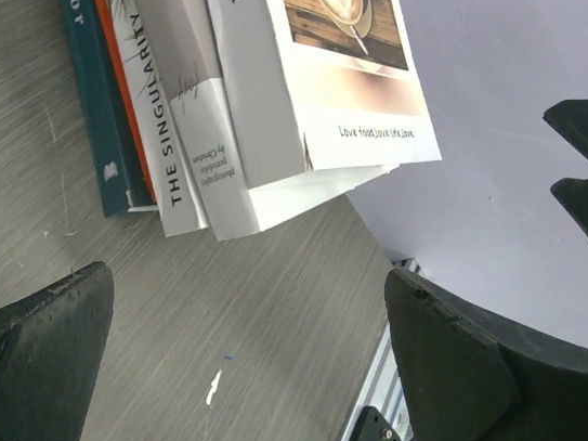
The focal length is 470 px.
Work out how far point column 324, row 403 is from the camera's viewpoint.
46.5 cm.
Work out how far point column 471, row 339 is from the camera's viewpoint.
9.2 cm.
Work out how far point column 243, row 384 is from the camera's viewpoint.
40.0 cm.
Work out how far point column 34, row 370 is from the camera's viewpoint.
9.2 cm.
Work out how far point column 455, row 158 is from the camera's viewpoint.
52.0 cm.
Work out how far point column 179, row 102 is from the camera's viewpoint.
26.0 cm.
